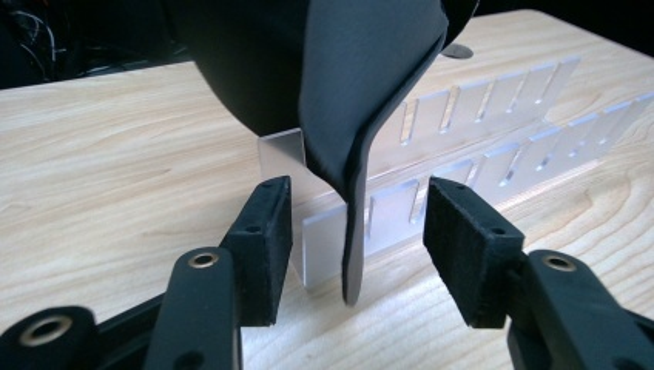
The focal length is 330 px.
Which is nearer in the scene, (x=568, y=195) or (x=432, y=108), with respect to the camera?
(x=432, y=108)

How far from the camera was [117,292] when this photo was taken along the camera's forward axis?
19.2 cm

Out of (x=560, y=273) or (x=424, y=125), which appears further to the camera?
(x=424, y=125)

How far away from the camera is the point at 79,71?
4.780 feet

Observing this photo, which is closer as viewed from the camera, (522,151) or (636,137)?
(522,151)

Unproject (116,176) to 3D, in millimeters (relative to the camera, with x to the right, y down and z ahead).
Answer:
(-162, -8, 253)

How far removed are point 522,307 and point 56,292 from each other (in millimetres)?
235

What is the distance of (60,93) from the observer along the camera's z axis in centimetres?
32.4

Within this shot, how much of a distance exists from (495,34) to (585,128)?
1.035 ft

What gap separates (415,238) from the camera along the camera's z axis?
0.753 feet

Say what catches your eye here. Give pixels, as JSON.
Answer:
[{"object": "black strap", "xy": [352, 224]}, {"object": "clear slotted rack", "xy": [495, 147]}]

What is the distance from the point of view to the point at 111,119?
0.300 meters

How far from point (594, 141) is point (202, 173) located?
0.310 meters

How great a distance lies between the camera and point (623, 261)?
226 mm

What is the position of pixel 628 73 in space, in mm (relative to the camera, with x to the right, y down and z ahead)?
(383, -145, 421)

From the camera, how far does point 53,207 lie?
0.231 meters

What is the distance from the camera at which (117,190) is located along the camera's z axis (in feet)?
0.800
